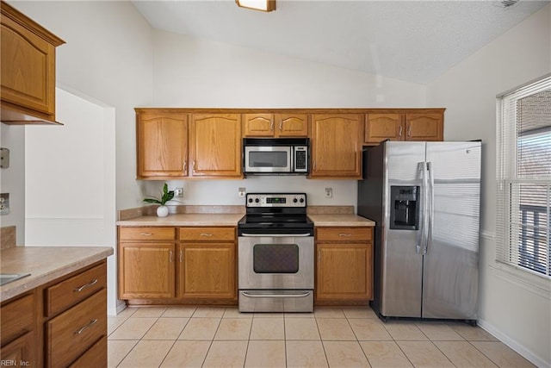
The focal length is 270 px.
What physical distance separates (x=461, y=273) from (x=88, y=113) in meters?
4.01

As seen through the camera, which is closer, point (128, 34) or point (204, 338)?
point (204, 338)

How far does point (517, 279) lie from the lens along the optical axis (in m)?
2.10

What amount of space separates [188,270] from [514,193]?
117 inches

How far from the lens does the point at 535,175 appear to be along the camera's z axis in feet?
6.64

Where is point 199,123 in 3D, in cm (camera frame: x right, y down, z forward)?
(-86, -68, 307)

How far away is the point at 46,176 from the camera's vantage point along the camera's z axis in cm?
293

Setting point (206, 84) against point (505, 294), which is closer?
point (505, 294)

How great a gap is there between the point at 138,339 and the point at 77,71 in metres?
2.28

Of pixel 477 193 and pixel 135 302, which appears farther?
pixel 135 302

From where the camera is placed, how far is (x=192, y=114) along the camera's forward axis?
10.1 ft

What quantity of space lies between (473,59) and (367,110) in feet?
3.37

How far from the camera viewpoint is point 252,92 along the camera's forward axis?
3.41 meters

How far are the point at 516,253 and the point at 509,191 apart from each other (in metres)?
0.50

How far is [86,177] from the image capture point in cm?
290

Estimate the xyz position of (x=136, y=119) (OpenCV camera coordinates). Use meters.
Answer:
(-1.58, -0.73, 3.08)

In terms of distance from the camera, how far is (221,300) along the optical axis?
2.82 metres

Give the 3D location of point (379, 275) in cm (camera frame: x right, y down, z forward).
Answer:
(100, 88, 261)

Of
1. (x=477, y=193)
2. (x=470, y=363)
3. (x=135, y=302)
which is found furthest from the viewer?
(x=135, y=302)

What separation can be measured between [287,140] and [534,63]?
6.89 feet

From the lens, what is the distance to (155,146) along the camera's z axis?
10.1 ft

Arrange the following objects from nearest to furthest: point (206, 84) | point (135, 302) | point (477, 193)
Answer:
point (477, 193)
point (135, 302)
point (206, 84)

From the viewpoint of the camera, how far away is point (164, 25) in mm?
3250
